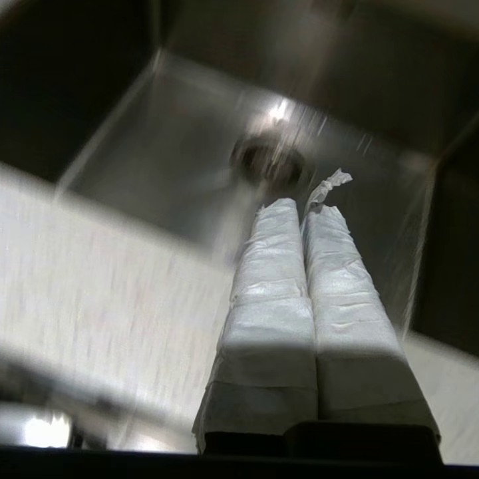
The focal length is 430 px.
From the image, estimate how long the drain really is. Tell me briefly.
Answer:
About 114 millimetres, I think.
